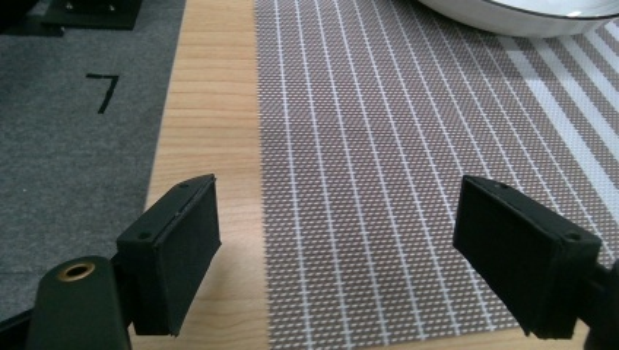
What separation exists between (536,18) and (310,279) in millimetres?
171

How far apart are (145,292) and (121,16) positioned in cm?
139.2

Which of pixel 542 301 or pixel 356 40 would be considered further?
pixel 356 40

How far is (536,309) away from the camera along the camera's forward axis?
65 mm

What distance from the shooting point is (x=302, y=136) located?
0.470ft

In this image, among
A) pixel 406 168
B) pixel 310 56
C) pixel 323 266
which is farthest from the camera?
pixel 310 56

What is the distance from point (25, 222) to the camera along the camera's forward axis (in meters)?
0.742

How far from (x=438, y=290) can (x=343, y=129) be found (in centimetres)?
7.8

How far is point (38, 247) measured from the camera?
71.5 centimetres

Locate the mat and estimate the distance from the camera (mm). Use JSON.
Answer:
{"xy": [380, 146], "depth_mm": 145}

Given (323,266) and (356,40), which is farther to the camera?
(356,40)

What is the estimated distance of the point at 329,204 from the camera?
0.417 feet

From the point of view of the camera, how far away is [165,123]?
14.0 centimetres

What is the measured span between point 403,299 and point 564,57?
0.193 m

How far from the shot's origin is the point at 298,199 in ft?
0.417

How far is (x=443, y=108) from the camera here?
162 mm

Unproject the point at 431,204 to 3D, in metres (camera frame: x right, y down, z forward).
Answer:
(0.051, 0.012, 0.132)

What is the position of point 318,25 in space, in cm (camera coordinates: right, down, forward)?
(0.5, -8.8, 18.6)
